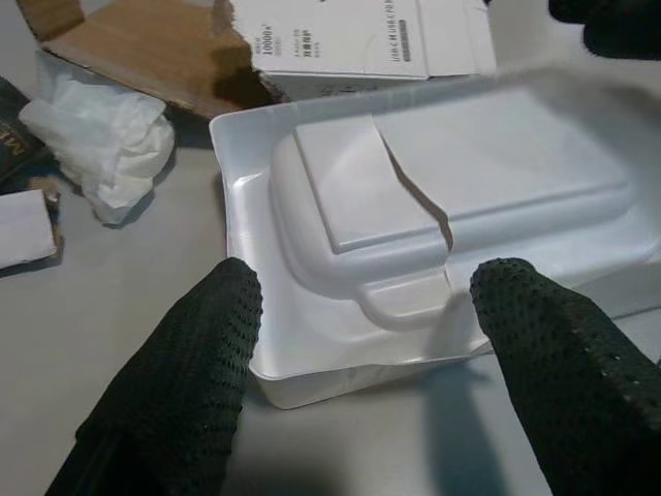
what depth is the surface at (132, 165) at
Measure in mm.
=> About 162 mm
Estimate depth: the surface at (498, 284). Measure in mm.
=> About 92 mm
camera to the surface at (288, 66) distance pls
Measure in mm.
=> About 168 mm
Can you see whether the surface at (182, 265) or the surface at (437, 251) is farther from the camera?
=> The surface at (182, 265)
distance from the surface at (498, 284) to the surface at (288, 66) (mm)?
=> About 123 mm
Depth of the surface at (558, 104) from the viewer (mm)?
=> About 150 mm
